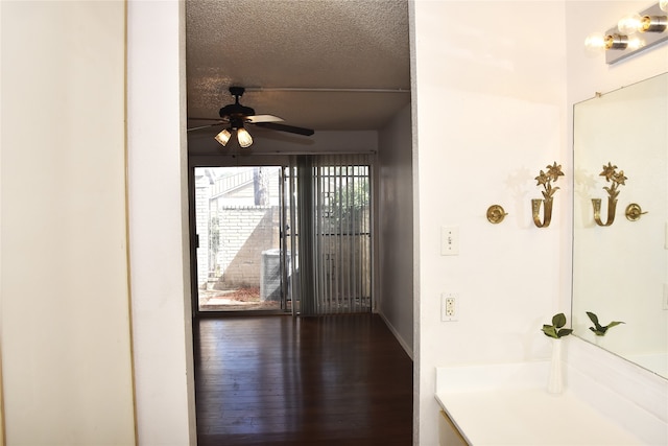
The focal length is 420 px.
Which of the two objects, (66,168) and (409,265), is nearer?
(66,168)

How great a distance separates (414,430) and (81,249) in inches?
51.2

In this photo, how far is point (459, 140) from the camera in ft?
5.02

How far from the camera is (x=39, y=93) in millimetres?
957

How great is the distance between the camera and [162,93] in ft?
4.45

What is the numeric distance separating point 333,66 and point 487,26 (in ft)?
5.54

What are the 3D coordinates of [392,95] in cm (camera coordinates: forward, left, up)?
(398, -56, 120)

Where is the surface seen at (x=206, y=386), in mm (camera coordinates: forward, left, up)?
(3420, 1038, -1330)

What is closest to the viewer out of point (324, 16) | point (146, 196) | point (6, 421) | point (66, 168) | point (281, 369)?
point (6, 421)

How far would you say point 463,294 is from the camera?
155cm

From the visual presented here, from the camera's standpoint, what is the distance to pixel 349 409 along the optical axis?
118 inches

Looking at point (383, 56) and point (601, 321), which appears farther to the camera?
point (383, 56)

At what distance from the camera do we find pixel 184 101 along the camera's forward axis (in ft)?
4.59

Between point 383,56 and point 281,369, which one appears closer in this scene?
point 383,56

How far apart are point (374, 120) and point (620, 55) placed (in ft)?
12.8

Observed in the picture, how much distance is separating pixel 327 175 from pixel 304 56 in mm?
2881

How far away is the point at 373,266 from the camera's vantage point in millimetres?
5852

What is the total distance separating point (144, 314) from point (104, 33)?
87 cm

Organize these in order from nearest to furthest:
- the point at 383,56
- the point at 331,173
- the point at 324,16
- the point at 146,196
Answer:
the point at 146,196
the point at 324,16
the point at 383,56
the point at 331,173

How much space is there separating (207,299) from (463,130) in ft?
16.8

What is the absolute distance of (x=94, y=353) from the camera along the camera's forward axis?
119 centimetres

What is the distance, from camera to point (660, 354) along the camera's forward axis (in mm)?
1184

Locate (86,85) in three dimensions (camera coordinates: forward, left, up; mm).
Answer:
(1147, 675, 375)
